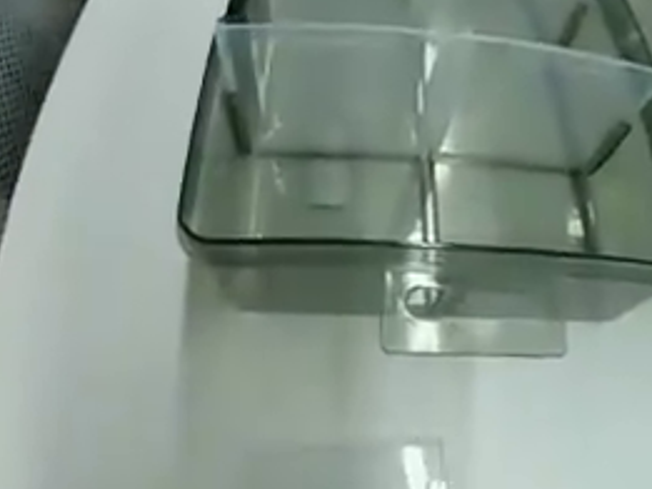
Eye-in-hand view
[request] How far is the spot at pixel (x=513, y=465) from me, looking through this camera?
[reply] about 4.8 inches
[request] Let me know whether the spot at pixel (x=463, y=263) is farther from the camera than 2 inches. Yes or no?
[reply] yes
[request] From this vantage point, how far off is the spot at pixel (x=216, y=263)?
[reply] about 3.8 inches
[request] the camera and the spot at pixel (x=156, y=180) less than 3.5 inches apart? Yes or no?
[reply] no
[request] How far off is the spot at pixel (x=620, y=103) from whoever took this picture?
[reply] about 4.8 inches
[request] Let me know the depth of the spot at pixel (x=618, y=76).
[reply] about 4.4 inches
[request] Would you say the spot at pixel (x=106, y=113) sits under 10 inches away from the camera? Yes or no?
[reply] yes
